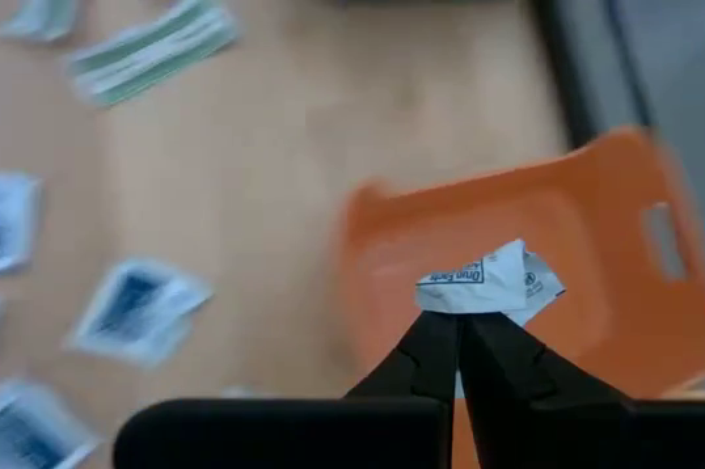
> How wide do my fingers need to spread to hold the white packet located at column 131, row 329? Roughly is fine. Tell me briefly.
Probably around 0.05 metres.
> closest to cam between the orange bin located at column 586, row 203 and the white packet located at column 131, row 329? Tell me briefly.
The white packet, it seems.
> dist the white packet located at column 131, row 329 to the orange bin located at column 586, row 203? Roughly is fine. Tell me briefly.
Roughly 0.28 metres in a straight line.
